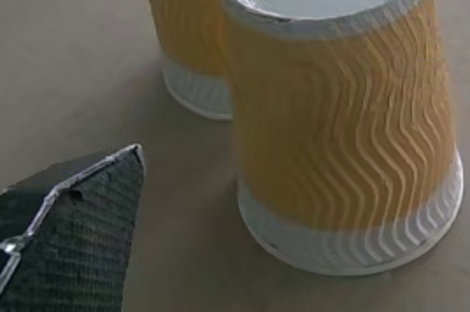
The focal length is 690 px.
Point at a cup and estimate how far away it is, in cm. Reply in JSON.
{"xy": [349, 165], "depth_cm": 18.1}
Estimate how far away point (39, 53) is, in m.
0.298
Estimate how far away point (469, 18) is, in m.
0.285
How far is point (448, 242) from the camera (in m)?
0.208
